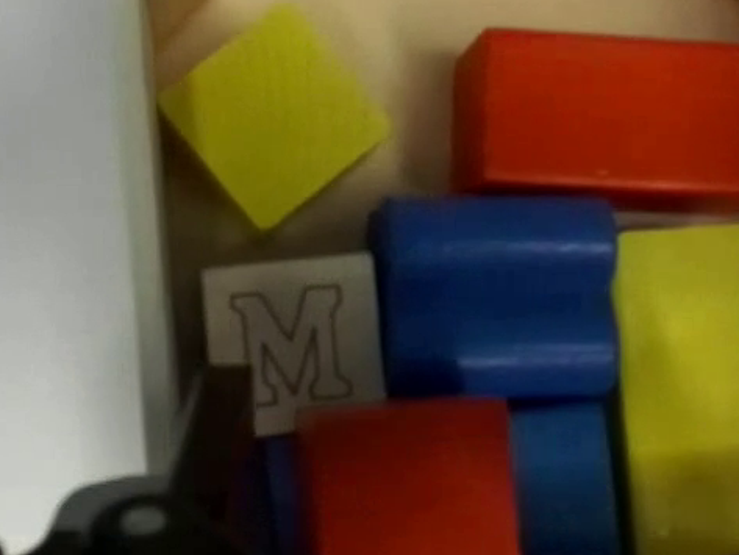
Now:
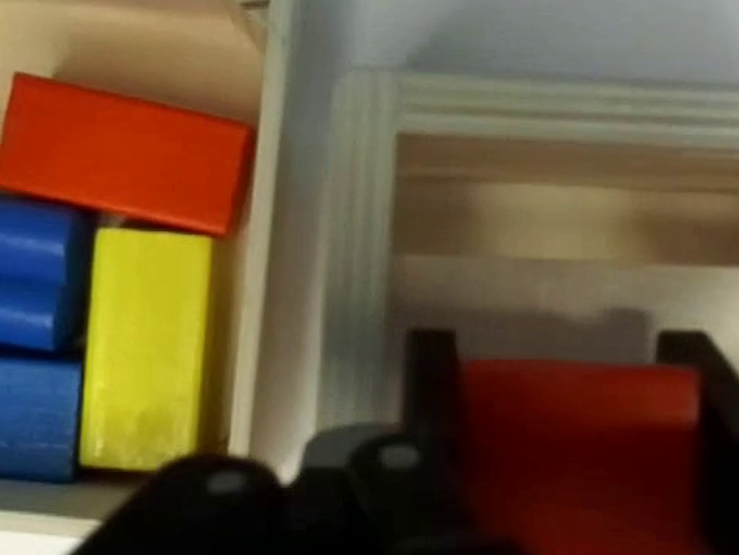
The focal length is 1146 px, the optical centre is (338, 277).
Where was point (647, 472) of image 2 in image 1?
moved
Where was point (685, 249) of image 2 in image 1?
out of view
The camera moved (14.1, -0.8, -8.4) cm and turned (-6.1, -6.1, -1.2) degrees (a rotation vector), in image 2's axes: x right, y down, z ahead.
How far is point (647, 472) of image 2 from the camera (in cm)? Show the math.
Match in image 1: it moved, so can't triangulate
Depth ≈ 14.5 cm
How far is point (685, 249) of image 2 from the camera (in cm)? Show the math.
Match in image 1: out of view, so can't triangulate
Depth ≈ 28.1 cm
